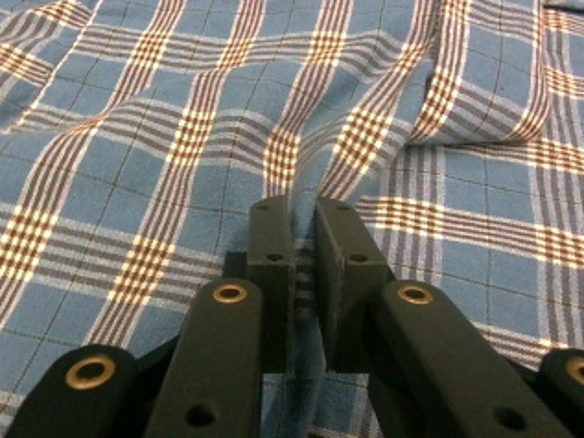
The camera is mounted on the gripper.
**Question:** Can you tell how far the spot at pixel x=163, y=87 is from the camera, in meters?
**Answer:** ~0.137m.

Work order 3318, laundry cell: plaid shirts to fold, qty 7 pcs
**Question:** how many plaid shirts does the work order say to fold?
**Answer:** 7 pcs

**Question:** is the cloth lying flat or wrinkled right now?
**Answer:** wrinkled, with some folds

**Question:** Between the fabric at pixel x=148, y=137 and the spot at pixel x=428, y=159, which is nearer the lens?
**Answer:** The fabric at pixel x=148, y=137.

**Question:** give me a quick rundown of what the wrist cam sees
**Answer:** Plaid cloth fills the view, lying in soft folds and wrinkles. Two black gripper fingers reach in from the bottom edge, with a bit of the cloth bunched up between their tips.

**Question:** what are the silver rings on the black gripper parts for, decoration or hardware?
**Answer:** The rings are brass or gold coloured, not silver, and they look like hardware set into the holes.

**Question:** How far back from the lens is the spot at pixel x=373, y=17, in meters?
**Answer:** ~0.166m.

